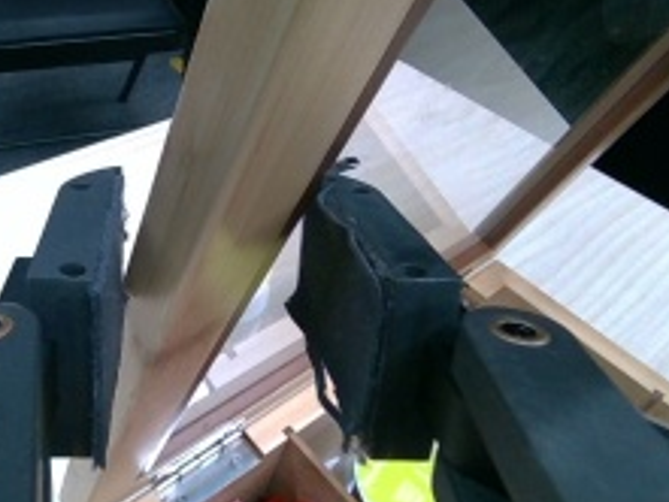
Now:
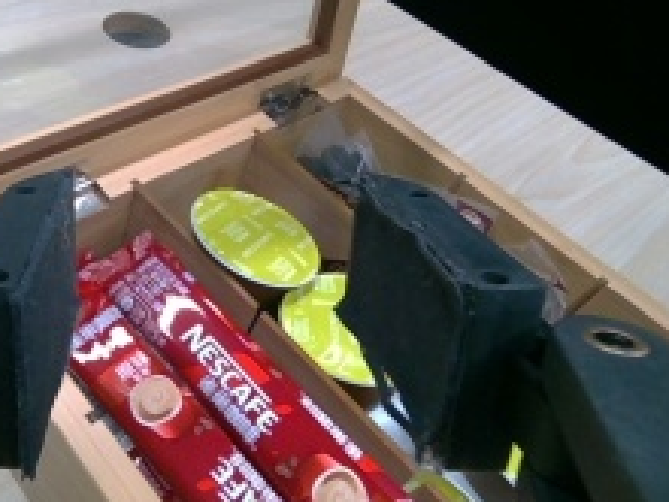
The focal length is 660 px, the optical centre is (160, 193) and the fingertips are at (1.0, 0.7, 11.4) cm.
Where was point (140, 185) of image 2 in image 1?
[294, 433]
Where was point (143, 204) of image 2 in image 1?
[298, 457]
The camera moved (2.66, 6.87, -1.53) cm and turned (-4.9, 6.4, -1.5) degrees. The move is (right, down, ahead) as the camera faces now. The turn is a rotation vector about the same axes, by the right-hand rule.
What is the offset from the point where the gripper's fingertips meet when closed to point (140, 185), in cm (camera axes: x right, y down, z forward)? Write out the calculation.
In image 1: (294, 433)
Lens distortion: small
Without the rotation = (294, 433) rotated by (4.9, -6.4, 1.5) degrees = (211, 370)
Shift in y = 370 − 185 = 185 px
Pixels from centre = 370 − 193 = 177 px
Depth = (focal length × move down − pixels from centre × move ahead) ÷ shift = (660 × 6.87 − 177 × (-1.53)) ÷ 185 = (4534.2 − (-270.81)) ÷ 185 = 4805.01 ÷ 185 = 26.0 cm
Right of the camera = (x − centre x) × depth ÷ focal length = (140 − 160) × 26.0 ÷ 660 = -0.8 cm
Down from the camera = (y − centre y) × depth ÷ focal length = (185 − 193) × 26.0 ÷ 660 = -0.3 cm
From the fingertips = (right, down, depth) − fingertips = (-0.8, -0.3, 26.0) − (1.0, 0.7, 11.4) = (-1.8, -1.0, 14.6) cm
Between the fingers? no
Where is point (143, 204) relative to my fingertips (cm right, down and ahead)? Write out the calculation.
In image 1: (298, 457)
Lens distortion: small
Without the rotation = (298, 457) rotated by (4.9, -6.4, 1.5) degrees = (214, 392)
Shift in y = 392 − 204 = 188 px
Pixels from centre = 392 − 193 = 199 px
Depth = (focal length × move down − pixels from centre × move ahead) ÷ shift = (660 × 6.87 − 199 × (-1.53)) ÷ 188 = (4534.2 − (-304.47)) ÷ 188 = 4838.67 ÷ 188 = 25.7 cm
Right of the camera = (x − centre x) × depth ÷ focal length = (143 − 160) × 25.7 ÷ 660 = -0.7 cm
Down from the camera = (y − centre y) × depth ÷ focal length = (204 − 193) × 25.7 ÷ 660 = 0.4 cm
From the fingertips = (right, down, depth) − fingertips = (-0.7, 0.4, 25.7) − (1.0, 0.7, 11.4) = (-1.7, -0.3, 14.3) cm
Between the fingers? no
